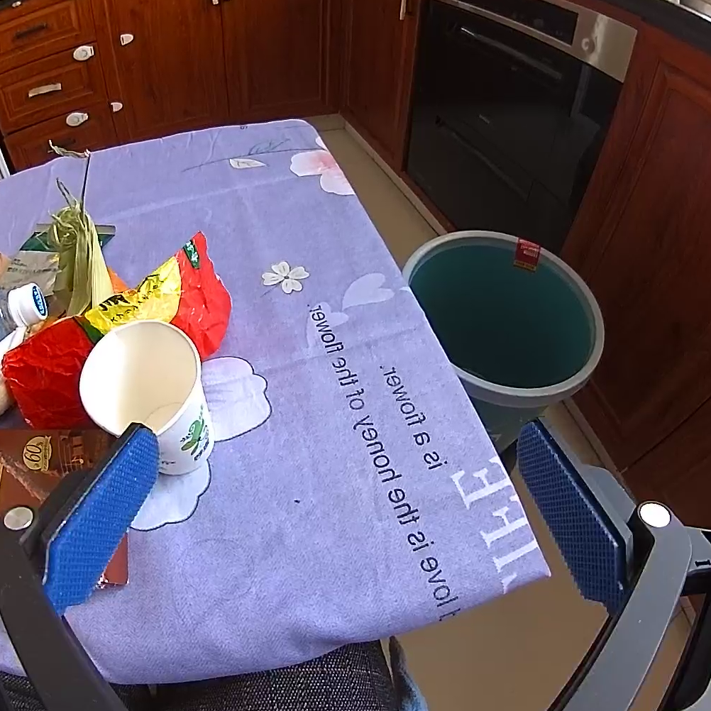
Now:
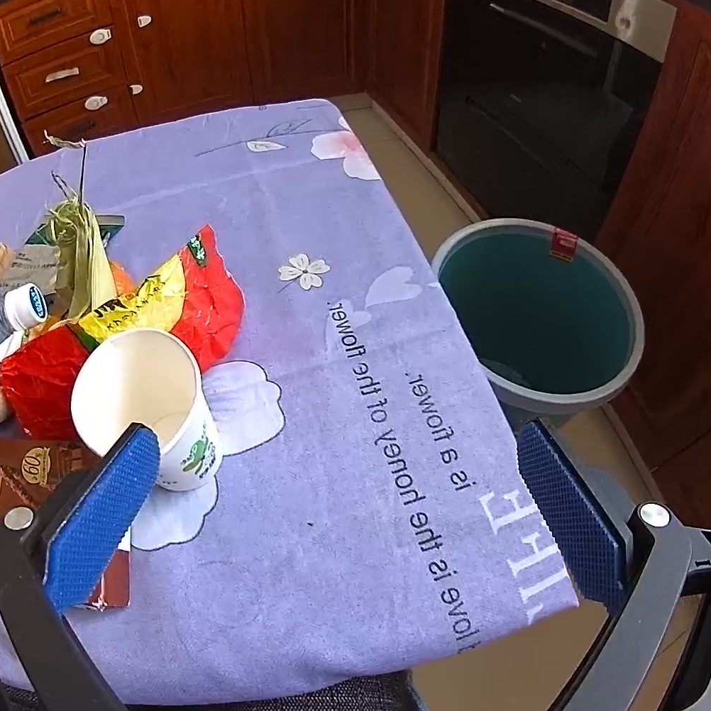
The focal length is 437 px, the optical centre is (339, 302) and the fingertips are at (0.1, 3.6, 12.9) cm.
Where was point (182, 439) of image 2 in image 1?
[181, 418]
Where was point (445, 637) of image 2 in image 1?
[426, 604]
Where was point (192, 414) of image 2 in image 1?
[191, 397]
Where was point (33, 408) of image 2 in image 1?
[36, 398]
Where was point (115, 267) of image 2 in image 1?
[111, 272]
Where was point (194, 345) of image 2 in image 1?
[191, 337]
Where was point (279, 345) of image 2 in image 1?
[263, 343]
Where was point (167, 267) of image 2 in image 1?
[165, 267]
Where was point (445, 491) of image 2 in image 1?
[420, 470]
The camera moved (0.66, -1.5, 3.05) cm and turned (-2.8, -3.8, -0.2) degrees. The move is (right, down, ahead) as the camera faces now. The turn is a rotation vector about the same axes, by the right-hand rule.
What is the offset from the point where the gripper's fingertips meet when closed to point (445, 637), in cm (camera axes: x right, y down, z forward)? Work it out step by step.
Same point in image 1: (426, 604)
Lens distortion: too large to triangulate
Estimated depth ≈ 17.4 cm
Right of the camera ≈ 5.6 cm
Down from the camera ≈ 17.6 cm
Offset = (right, down, depth) - fingertips = (5.6, 17.6, 17.4) - (0.1, 3.6, 12.9) = (5.5, 14.0, 4.5) cm
Between the fingers? no
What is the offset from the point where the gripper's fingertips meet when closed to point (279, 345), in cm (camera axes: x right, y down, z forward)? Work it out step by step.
Same point in image 1: (263, 343)
Lens distortion: small
With the camera's turn undone = (263, 343) rotated by (2.8, 3.8, 0.2) degrees = (293, 321)
Parallax in y = 321 - 345 = -24 px
Pixels from centre = 321 - 302 = 19 px
Depth = (focal length × move down - pixels from centre × move ahead) / parallax = (437 × (-1.5) - 19 × 3.05) / (-24) = (-655.5 - 57.95) / (-24) = -713.45 / (-24) = 29.7 cm
Right of the camera = (x - centre x) × depth / focal length = (279 - 339) × 29.7 / 437 = -4.1 cm
Down from the camera = (y - centre y) × depth / focal length = (345 - 302) × 29.7 / 437 = 2.9 cm
Offset = (right, down, depth) - fingertips = (-4.1, 2.9, 29.7) - (0.1, 3.6, 12.9) = (-4.2, -0.7, 16.8) cm
Between the fingers? no
